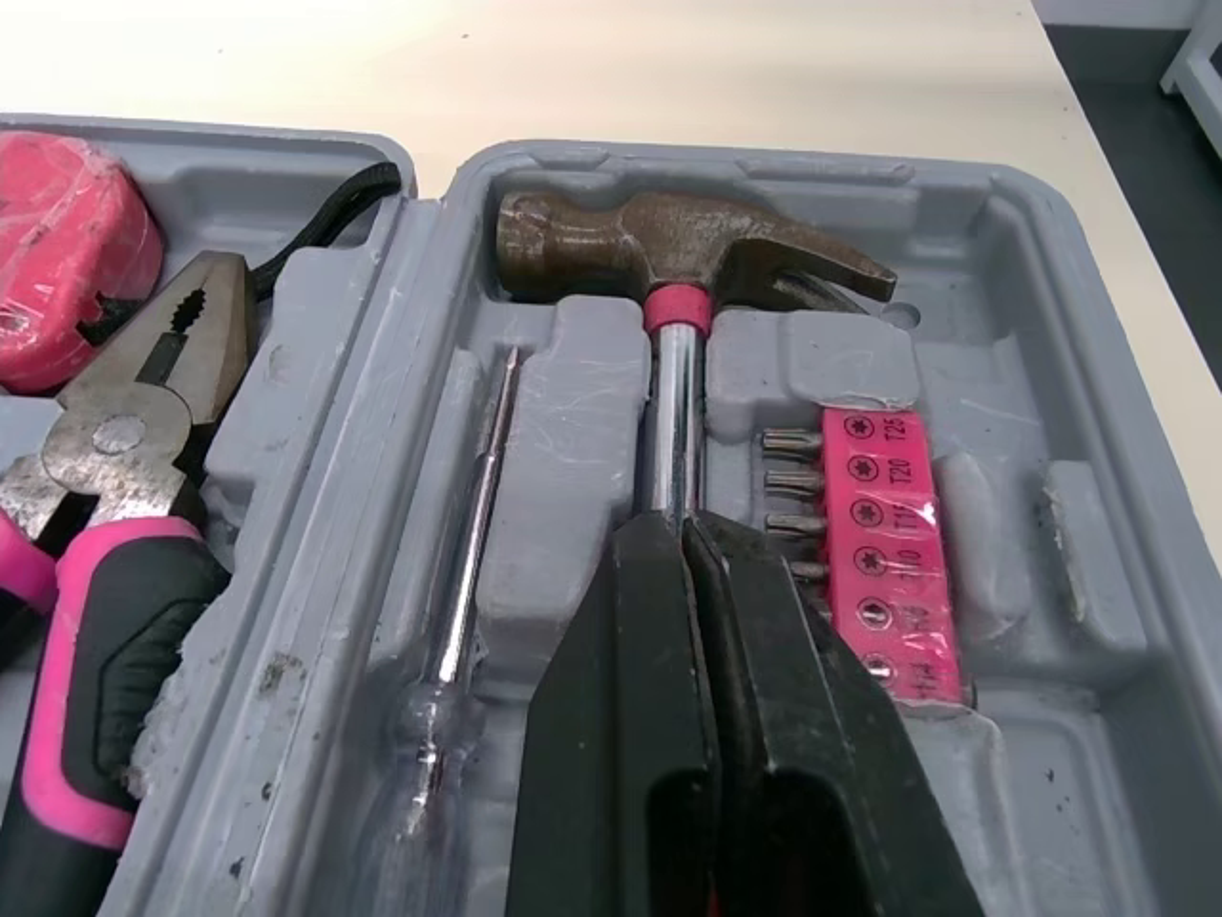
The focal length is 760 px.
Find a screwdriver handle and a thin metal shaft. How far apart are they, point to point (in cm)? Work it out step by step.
Screwdriver handle: at (409, 849), depth ≈ 8.8 cm
Thin metal shaft: at (447, 667), depth ≈ 9.9 cm
Gap across the image ≈ 1.9 cm
Depth gap = 9.9 - 8.8 = 1.1 cm
Straight-line distance = sqrt(gap across the image^2 + depth gap^2) = sqrt(1.9^2 + 1.1^2) = 2.2 cm
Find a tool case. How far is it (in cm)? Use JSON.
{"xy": [1075, 765], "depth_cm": 9.8}
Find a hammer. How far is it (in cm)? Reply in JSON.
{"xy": [690, 256], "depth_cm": 13.8}
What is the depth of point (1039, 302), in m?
0.13
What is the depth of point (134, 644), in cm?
9.7
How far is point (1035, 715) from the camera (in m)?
0.10
